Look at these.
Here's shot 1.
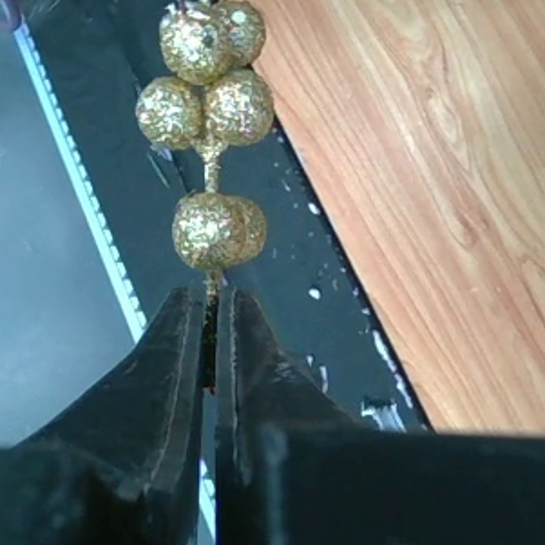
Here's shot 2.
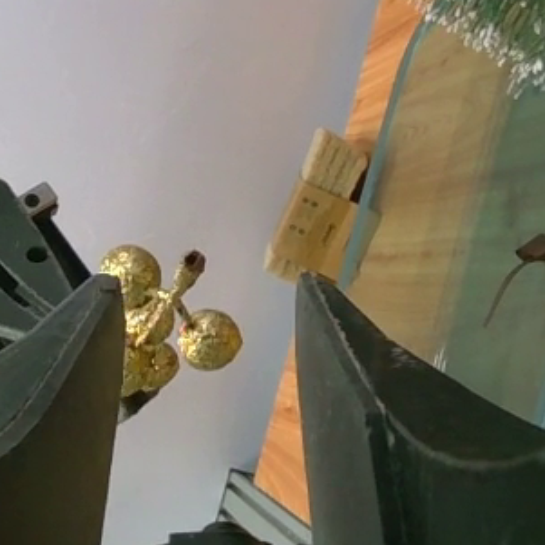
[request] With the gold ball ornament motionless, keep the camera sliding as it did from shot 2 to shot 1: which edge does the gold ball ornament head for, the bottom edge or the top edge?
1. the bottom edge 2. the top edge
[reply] 2
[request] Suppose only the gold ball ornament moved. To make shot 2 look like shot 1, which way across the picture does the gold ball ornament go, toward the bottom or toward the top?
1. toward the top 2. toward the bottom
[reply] 1
